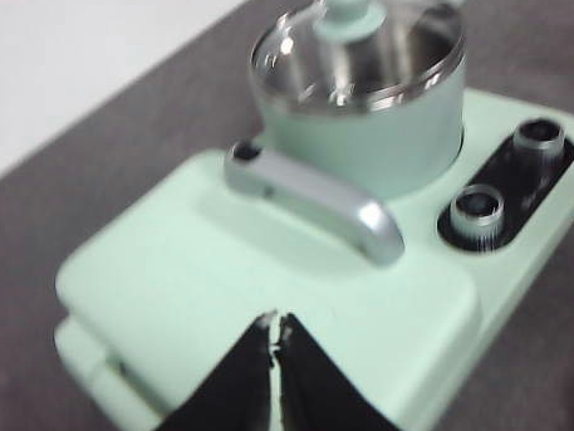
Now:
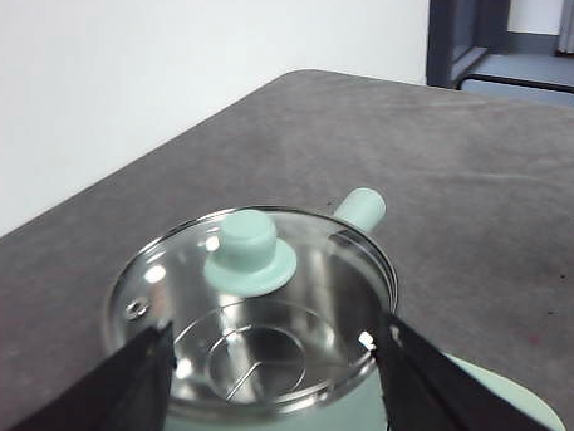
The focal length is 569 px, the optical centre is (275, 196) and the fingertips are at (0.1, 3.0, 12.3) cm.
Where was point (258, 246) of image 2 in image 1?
[355, 1]
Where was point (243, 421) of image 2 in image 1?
[347, 117]
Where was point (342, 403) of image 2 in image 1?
[415, 107]
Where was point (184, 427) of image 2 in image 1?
[310, 126]
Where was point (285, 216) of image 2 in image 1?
out of view
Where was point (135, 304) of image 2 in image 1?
[269, 55]
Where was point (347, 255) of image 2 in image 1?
[429, 18]
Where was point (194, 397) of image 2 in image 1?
[315, 106]
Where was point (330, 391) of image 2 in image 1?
[405, 93]
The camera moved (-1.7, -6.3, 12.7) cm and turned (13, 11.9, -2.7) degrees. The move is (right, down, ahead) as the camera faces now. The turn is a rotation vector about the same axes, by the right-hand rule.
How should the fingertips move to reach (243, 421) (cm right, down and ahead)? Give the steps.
In image 1: (347, 117)
Lens distortion: small
Corrected for the turn = (347, 117) rotated by (-13, -11.9, 2.7) degrees = (228, 248)
Shift in y = 248 − 421 = -173 px
Pixels from centre = 248 − 196 = 52 px
Depth = (focal length × move down − pixels from centre × move ahead) ÷ shift = (569 × (-6.3) − 52 × 12.7) ÷ (-173) = (-3584.7 − 660.4) ÷ (-173) = -4245.1 ÷ (-173) = 24.5 cm
Right of the camera = (x − centre x) × depth ÷ focal length = (243 − 275) × 24.5 ÷ 569 = -1.4 cm
Down from the camera = (y − centre y) × depth ÷ focal length = (421 − 196) × 24.5 ÷ 569 = 9.7 cm
From the fingertips = (right, down, depth) − fingertips = (-1.4, 9.7, 24.5) − (0.1, 3.0, 12.3) = (-1.5, 6.7, 12.2) cm
Between the fingers? no
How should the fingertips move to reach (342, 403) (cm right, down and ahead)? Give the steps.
In image 1: (415, 107)
Lens distortion: small
Corrected for the turn = (415, 107) rotated by (-13, -11.9, 2.7) degrees = (294, 242)
Shift in y = 242 − 403 = -161 px
Pixels from centre = 242 − 196 = 46 px
Depth = (focal length × move down − pixels from centre × move ahead) ÷ shift = (569 × (-6.3) − 46 × 12.7) ÷ (-161) = (-3584.7 − 584.2) ÷ (-161) = -4168.9 ÷ (-161) = 25.9 cm
Right of the camera = (x − centre x) × depth ÷ focal length = (342 − 275) × 25.9 ÷ 569 = 3.0 cm
Down from the camera = (y − centre y) × depth ÷ focal length = (403 − 196) × 25.9 ÷ 569 = 9.4 cm
From the fingertips = (right, down, depth) − fingertips = (3.0, 9.4, 25.9) − (0.1, 3.0, 12.3) = (2.9, 6.4, 13.6) cm
Between the fingers? no
